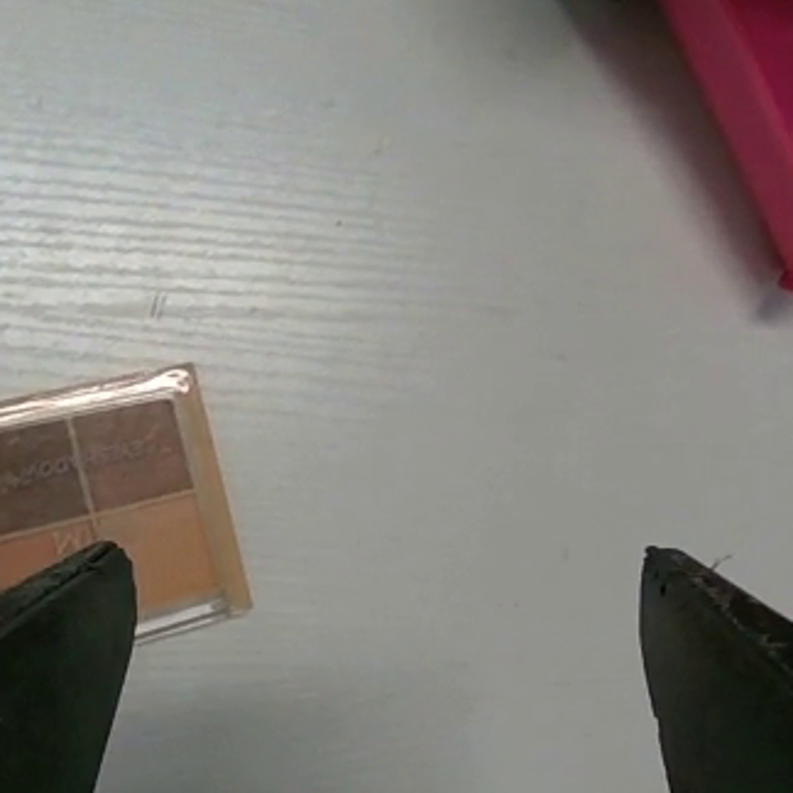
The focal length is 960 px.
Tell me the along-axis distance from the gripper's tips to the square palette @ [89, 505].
0.063 metres

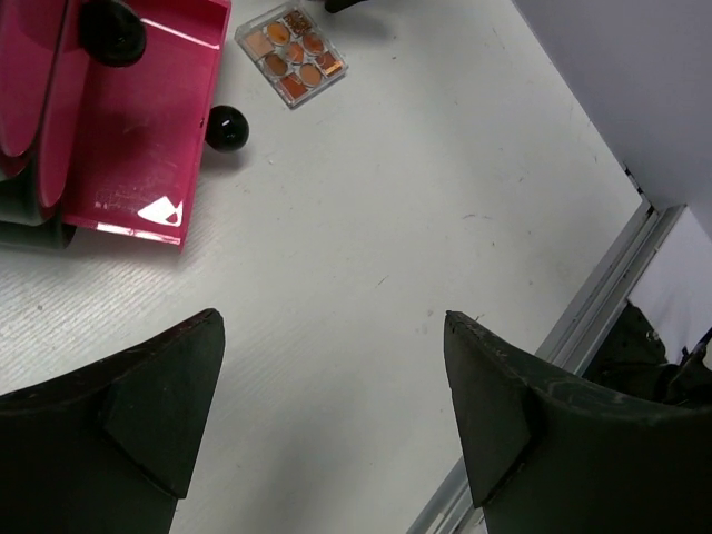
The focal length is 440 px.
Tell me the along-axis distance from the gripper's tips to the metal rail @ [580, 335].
0.151 metres

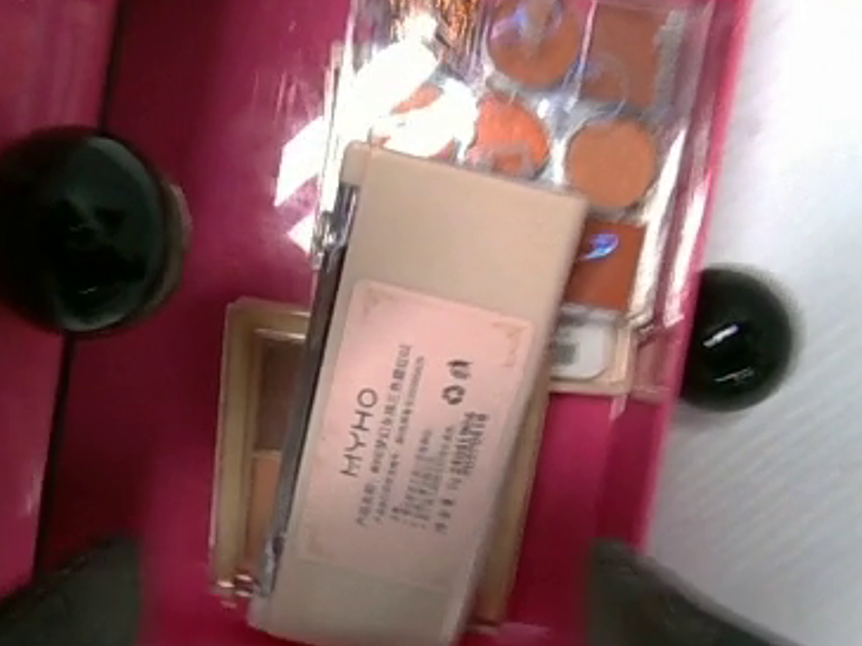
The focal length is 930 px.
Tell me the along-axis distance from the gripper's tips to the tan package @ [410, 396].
0.041 metres

